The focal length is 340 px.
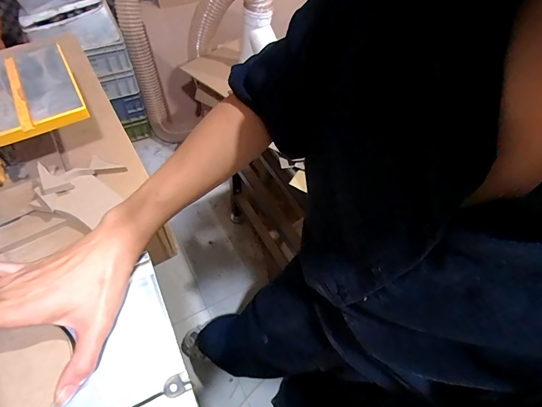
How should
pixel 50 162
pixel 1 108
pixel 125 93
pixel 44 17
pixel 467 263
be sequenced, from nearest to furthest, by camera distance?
1. pixel 467 263
2. pixel 1 108
3. pixel 50 162
4. pixel 44 17
5. pixel 125 93

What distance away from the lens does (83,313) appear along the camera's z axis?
0.896 feet

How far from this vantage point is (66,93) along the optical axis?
541 millimetres

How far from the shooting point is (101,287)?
0.930 feet

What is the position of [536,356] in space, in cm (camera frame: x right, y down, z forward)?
(16.0, 9.2, 21.5)

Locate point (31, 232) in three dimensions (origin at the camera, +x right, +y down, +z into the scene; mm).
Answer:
(-370, 44, 515)

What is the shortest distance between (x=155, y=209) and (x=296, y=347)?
52.7 centimetres

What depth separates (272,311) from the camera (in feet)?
2.49

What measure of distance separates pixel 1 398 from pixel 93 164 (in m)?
0.42

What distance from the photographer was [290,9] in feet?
6.56

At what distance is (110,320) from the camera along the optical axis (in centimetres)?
28.1

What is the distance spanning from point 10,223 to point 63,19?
1101mm

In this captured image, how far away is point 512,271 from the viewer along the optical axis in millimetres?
204

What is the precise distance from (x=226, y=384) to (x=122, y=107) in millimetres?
1330

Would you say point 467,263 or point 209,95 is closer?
point 467,263

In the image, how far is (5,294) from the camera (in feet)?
0.86

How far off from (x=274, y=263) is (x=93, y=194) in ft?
3.33

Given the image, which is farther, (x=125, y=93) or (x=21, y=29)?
(x=125, y=93)

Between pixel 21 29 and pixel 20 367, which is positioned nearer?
pixel 20 367

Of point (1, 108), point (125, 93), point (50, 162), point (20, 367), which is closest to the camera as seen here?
point (20, 367)

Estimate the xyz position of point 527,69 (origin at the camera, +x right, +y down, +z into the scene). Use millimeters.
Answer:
(132, -69, 176)

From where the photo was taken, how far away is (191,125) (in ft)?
6.09

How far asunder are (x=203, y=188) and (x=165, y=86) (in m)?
1.57
